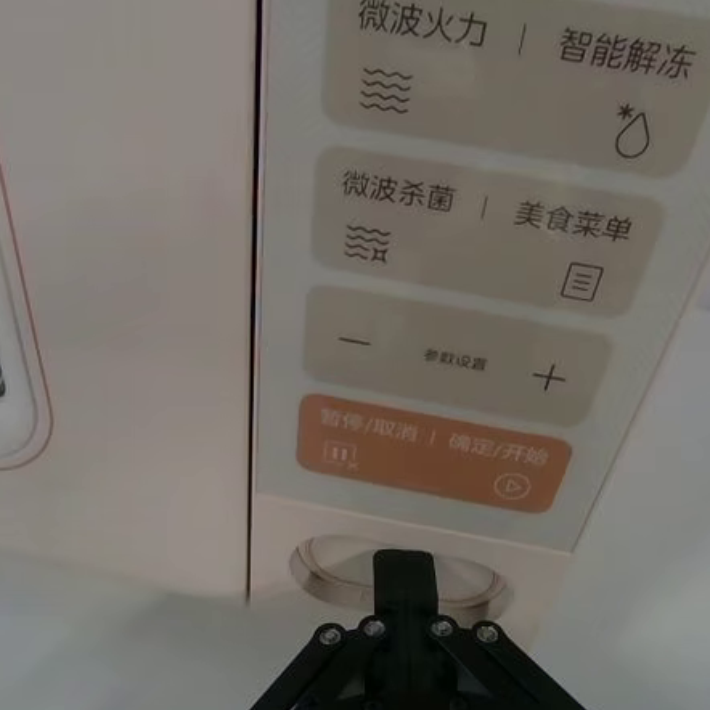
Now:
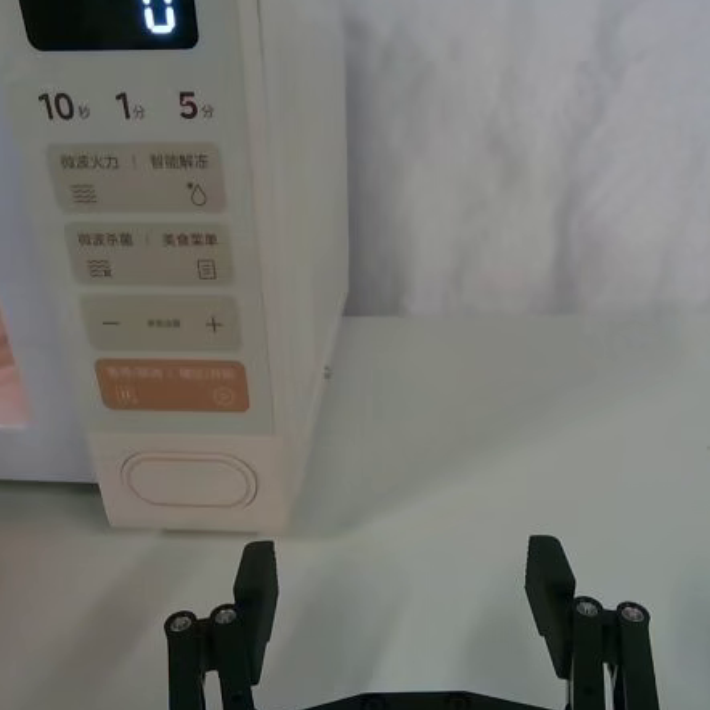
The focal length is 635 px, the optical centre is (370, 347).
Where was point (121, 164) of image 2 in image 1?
[491, 40]
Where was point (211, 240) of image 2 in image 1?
[617, 229]
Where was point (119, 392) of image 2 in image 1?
[330, 449]
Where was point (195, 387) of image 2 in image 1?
[467, 466]
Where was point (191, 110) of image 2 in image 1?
out of view
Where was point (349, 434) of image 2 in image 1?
hidden
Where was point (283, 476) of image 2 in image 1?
[550, 600]
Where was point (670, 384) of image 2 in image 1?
out of view
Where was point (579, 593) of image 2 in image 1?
out of view
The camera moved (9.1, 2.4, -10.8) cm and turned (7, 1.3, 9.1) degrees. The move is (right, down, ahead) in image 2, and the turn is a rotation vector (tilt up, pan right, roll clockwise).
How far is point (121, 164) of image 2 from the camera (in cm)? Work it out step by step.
Match in image 1: (491, 40)
Lens distortion: small
Corrected for the turn = (491, 40) rotated by (-7, -1.3, -9.1) degrees = (429, 118)
Parallax in x = 429 - 121 = 308 px
Pixels from centre = 429 - 370 = 59 px
Depth = (focal length × move right - pixels from centre × move ahead) / parallax = (635 × 9.1 - 59 × (-10.8)) / 308 = (5778.5 - (-637.2)) / 308 = 6415.7 / 308 = 20.8 cm
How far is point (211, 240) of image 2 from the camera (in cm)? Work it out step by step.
Match in image 1: (617, 229)
Lens distortion: small
Corrected for the turn = (617, 229) rotated by (-7, -1.3, -9.1) degrees = (581, 273)
Parallax in x = 581 - 211 = 370 px
Pixels from centre = 581 - 370 = 211 px
Depth = (focal length × move right - pixels from centre × move ahead) / parallax = (635 × 9.1 - 211 × (-10.8)) / 370 = (5778.5 - (-2278.8)) / 370 = 8057.3 / 370 = 21.8 cm
